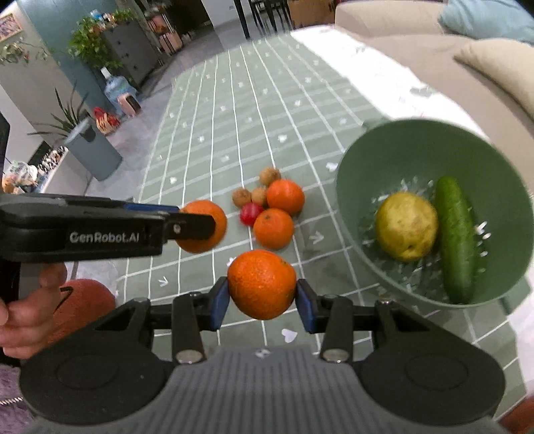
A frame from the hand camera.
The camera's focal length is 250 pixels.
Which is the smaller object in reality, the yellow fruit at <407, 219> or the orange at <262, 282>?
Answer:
The orange.
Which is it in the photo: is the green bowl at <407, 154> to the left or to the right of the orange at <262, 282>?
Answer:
Right.
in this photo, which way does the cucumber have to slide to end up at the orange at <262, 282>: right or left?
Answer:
Left.
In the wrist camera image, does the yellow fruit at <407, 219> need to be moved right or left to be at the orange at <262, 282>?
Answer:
Left.
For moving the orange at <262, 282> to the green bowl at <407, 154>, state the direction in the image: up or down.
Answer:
Up.
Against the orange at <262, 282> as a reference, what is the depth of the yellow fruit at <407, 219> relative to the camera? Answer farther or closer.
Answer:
Farther.
